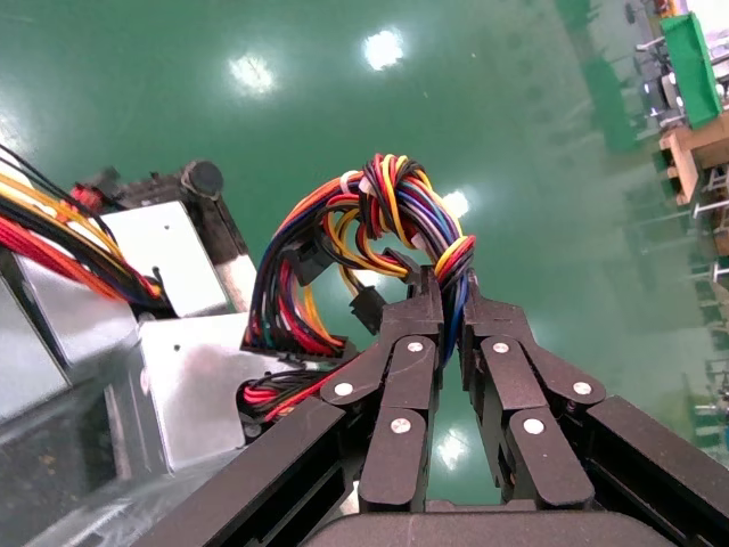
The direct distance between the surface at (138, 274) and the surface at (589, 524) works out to 234mm.
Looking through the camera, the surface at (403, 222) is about 154mm away.
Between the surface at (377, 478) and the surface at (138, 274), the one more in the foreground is the surface at (377, 478).
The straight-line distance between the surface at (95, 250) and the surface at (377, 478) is 196mm.
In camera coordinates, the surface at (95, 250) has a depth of 228mm.
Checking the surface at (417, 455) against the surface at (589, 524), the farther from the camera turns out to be the surface at (417, 455).
